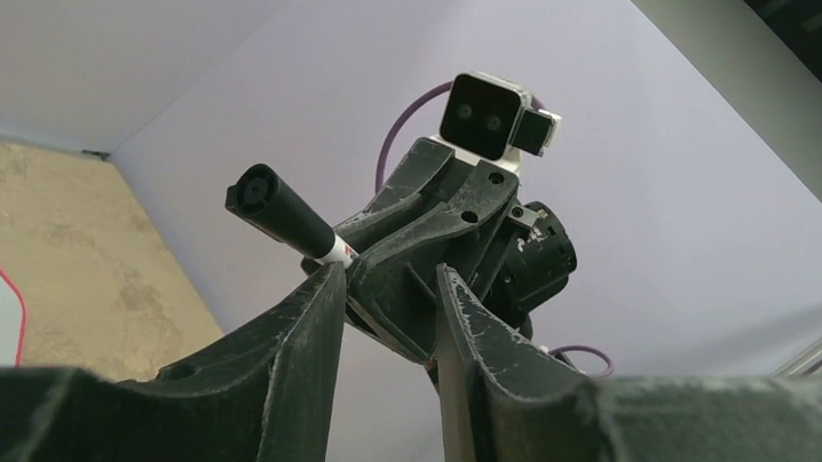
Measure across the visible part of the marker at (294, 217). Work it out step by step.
Actual span: about 1.1 cm
Edge pixels: (280, 241), (305, 201)
Apparent span = sqrt((305 - 280)^2 + (241 - 201)^2) = 47 px
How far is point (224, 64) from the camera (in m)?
0.95
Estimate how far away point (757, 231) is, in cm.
77.1
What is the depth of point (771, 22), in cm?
213.1
